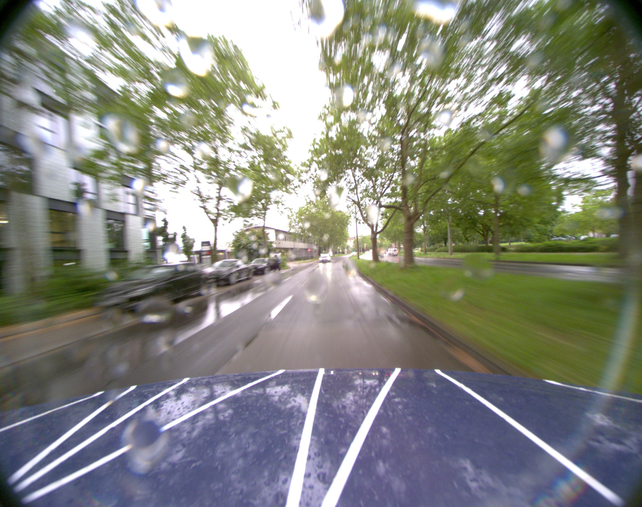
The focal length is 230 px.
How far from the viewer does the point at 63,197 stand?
53.5 ft

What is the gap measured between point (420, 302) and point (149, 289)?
8550 mm

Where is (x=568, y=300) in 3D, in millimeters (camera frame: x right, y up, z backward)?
(6822, -1237, -6244)

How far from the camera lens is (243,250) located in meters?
46.9

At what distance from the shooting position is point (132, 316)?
6738 mm

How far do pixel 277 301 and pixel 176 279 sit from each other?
384 cm

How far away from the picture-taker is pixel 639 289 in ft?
11.9

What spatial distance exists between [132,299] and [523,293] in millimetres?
12068

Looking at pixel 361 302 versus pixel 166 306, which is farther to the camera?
pixel 361 302

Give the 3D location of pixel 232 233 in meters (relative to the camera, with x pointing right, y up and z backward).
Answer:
(-18.56, 4.62, -46.60)

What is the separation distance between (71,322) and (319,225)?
47.7m

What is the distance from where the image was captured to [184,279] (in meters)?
8.37

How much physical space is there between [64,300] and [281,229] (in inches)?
2075

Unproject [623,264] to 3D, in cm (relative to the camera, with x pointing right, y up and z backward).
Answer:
(503, -13, -376)

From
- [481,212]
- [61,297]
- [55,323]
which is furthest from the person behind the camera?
[481,212]

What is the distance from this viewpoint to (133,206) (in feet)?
83.8

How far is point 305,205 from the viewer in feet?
188

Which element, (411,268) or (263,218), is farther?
(263,218)

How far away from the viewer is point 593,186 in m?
17.3

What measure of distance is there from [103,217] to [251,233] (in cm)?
2999

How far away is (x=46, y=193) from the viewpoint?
50.0 feet

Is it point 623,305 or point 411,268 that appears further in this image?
point 411,268

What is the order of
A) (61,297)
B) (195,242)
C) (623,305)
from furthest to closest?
(195,242) > (61,297) > (623,305)
